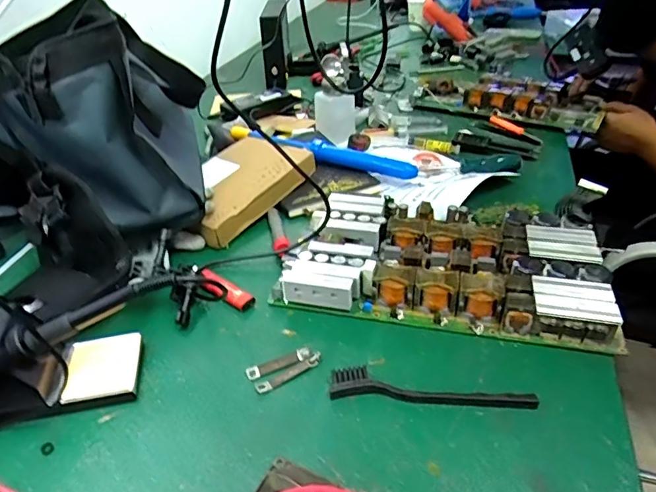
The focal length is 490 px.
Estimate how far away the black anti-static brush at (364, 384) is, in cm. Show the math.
Edge pixels: (329, 386), (537, 397)
Real span across the view ≈ 17.6 cm
Apparent span = √((537 - 329)² + (397 - 386)²) = 208 px
Depth = focal length · real span / apparent span = 490 · 17.6 / 208 = 41.5 cm
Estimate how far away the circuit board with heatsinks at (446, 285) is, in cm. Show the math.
Edge pixels: (273, 285), (624, 339)
Real span across the view ≈ 40.2 cm
Apparent span = √((624 - 273)² + (339 - 285)²) = 355 px
Depth = focal length · real span / apparent span = 490 · 40.2 / 355 = 55.5 cm
